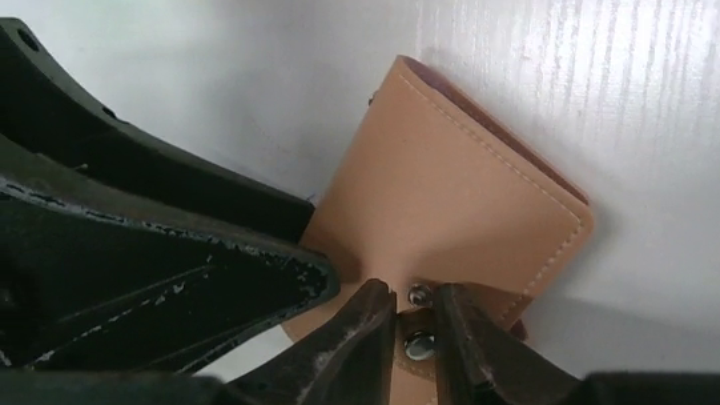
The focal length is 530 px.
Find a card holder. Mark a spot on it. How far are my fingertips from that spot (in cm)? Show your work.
Where the fingertips would meet: at (416, 296), depth ≈ 14.9 cm
Card holder: at (439, 197), depth ≈ 14.7 cm
Forward = object depth - fingertip depth = 14.7 - 14.9 = -0.2 cm
Right of the fingertips ≈ 0.7 cm
Down from the fingertips ≈ -2.8 cm
Total distance = sqrt(forward^2 + right^2 + down^2) = sqrt((-0.2)^2 + 0.7^2 + (-2.8)^2) = 2.9 cm
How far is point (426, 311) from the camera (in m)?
0.155
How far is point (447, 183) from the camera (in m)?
0.146
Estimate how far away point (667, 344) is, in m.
0.143
